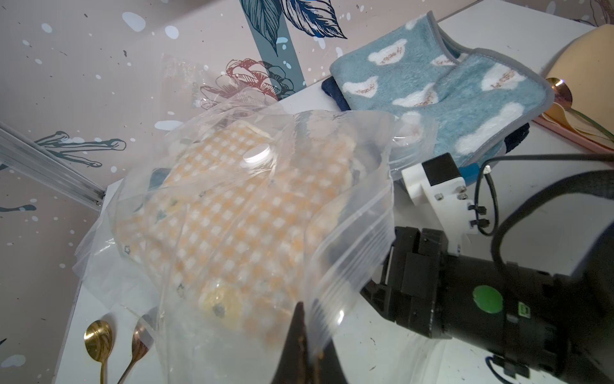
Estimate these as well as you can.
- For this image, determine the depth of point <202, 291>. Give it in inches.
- 9.8 in.
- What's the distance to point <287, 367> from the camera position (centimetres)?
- 6.2 cm.
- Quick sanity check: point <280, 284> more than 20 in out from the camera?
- Nope.
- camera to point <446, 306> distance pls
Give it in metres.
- 0.143 m.
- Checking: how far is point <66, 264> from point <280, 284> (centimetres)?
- 54.3 cm.
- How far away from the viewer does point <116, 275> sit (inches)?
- 15.7 in.
